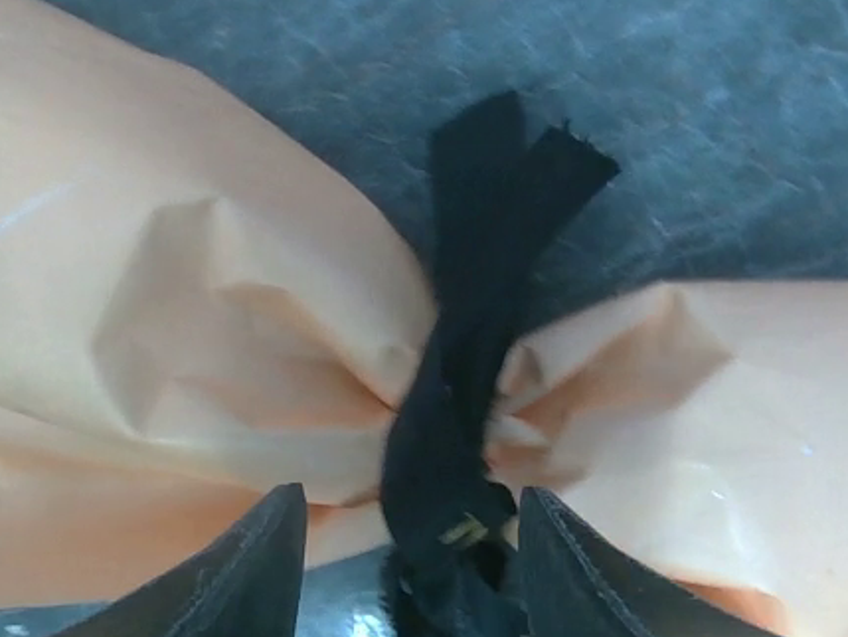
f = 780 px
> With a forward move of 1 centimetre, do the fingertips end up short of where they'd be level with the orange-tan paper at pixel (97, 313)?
Yes.
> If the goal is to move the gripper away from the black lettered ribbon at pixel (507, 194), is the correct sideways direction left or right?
left
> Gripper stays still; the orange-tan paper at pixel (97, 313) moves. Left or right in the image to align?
right
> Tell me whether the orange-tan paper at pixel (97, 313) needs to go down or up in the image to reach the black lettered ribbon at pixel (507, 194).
up
